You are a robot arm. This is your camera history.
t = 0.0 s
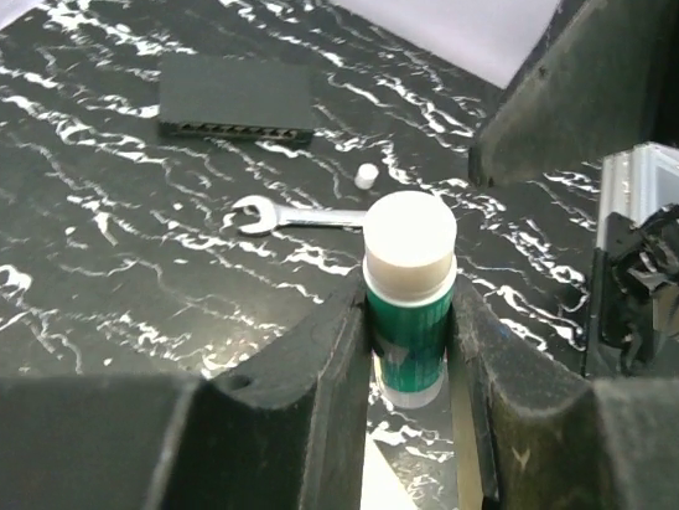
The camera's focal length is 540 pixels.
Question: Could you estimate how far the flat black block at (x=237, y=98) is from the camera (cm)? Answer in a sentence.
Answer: The z-distance from the camera to the flat black block at (x=237, y=98) is 57.8 centimeters.

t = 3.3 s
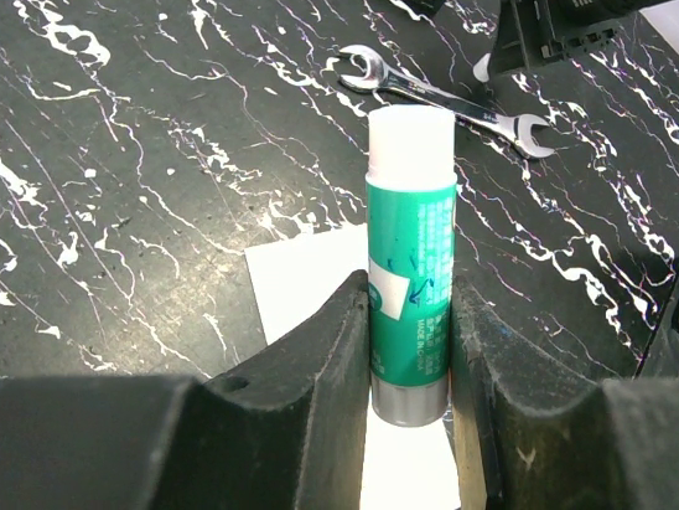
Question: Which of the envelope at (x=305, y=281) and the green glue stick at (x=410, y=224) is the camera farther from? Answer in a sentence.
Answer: Between the envelope at (x=305, y=281) and the green glue stick at (x=410, y=224), the object deeper in the scene is the envelope.

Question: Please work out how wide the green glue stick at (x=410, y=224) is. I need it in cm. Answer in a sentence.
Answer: The green glue stick at (x=410, y=224) has a width of 1.8 centimeters.

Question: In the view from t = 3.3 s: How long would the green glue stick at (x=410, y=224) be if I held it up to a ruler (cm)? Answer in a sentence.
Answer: A ruler laid along the green glue stick at (x=410, y=224) would read about 7.3 centimeters.

